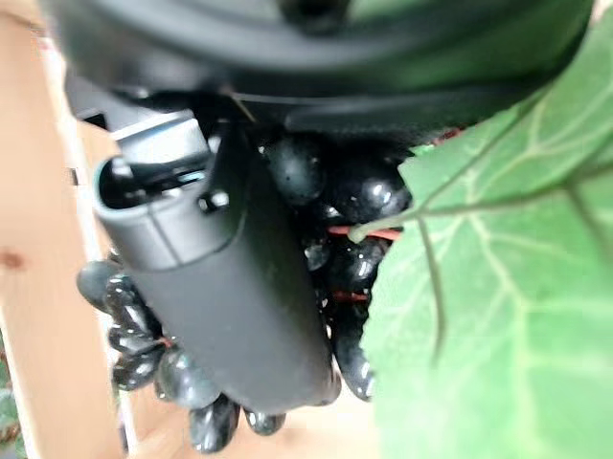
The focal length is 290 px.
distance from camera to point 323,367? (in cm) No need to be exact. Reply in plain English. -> The estimated depth of point 323,367 from the camera is 8 cm.
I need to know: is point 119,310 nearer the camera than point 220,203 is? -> No
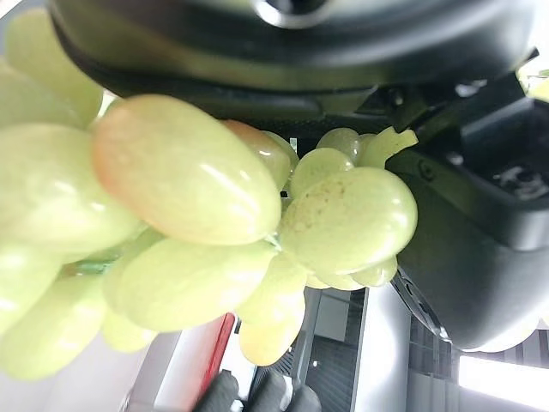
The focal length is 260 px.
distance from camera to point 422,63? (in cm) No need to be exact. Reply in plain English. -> The estimated depth of point 422,63 from the camera is 5 cm.
